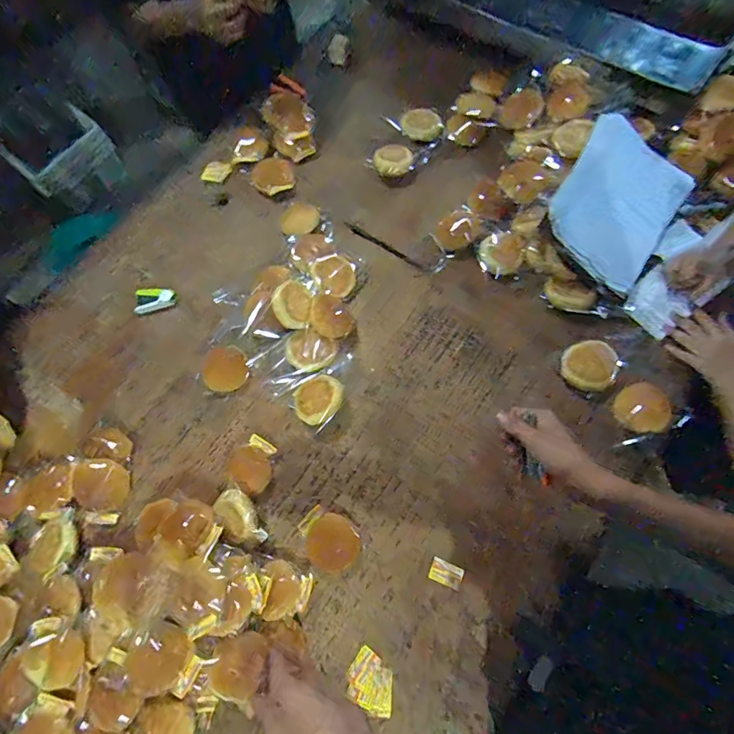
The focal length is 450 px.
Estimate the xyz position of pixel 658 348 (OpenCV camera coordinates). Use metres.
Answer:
(0.565, -0.036, 0.868)

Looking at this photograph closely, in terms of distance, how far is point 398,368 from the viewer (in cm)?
89.0

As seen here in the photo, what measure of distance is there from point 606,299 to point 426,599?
64.1cm

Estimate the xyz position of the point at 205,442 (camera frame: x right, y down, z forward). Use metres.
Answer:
(-0.313, 0.147, 0.867)

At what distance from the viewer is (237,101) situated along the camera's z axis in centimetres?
105.8

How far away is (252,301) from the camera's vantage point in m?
0.938

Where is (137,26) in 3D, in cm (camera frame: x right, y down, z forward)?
(-49.1, -72.7, 95.5)

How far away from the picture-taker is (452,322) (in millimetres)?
920

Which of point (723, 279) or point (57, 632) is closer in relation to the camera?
point (57, 632)

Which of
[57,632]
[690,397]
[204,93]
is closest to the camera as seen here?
[57,632]

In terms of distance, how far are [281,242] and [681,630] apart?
985 mm

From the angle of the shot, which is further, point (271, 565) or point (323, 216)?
point (323, 216)

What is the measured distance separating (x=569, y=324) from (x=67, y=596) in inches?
39.70

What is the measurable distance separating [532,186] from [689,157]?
0.344m

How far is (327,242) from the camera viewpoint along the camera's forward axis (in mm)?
963

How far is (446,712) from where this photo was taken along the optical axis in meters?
0.709

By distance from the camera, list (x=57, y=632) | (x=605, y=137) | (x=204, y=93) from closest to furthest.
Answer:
(x=57, y=632) → (x=605, y=137) → (x=204, y=93)

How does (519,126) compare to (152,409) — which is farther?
(519,126)

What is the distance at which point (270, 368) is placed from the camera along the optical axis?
0.889 m

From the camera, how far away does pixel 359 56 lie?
960mm

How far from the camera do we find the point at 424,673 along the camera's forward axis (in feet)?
2.402

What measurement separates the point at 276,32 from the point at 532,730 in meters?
1.375

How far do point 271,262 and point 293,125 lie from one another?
1.133 feet
